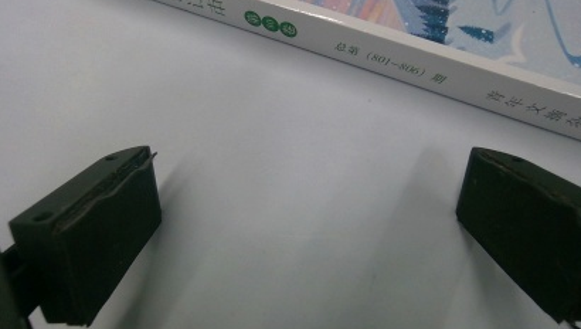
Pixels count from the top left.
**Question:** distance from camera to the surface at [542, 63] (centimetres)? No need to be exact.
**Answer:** 12 cm

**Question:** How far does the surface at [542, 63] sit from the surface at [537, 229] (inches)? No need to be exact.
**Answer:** 3 in

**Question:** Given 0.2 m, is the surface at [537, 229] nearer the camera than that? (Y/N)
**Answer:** Y

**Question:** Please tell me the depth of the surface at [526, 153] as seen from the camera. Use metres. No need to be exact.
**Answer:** 0.10 m

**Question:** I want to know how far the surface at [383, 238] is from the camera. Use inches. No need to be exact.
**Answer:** 4 in

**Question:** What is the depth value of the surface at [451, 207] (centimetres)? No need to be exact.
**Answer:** 10 cm

